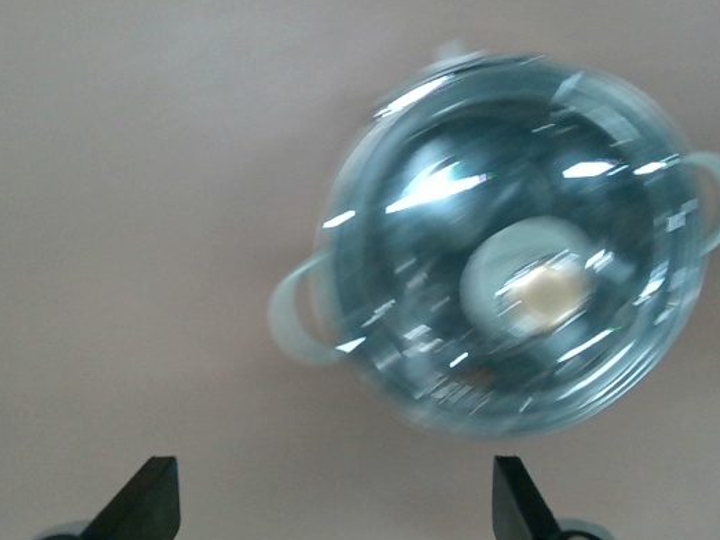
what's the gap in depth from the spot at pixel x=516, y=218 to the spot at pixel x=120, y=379 About 0.132 m.
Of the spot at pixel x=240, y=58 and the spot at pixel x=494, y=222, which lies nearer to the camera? The spot at pixel x=494, y=222.
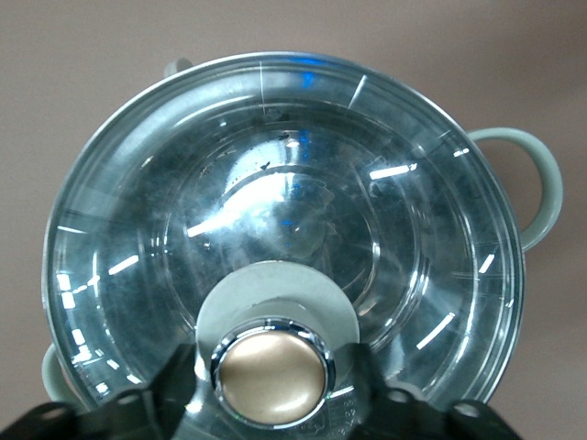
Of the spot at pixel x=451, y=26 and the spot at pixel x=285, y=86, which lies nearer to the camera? The spot at pixel x=285, y=86.
